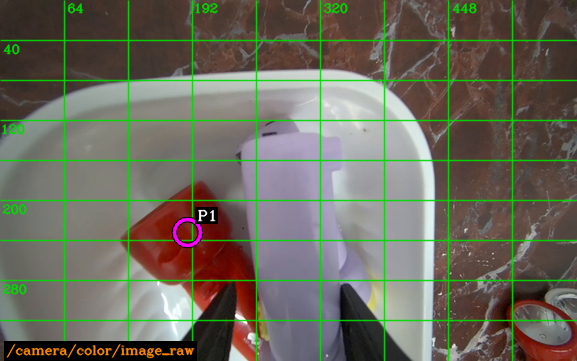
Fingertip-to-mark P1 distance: 5.5 cm.
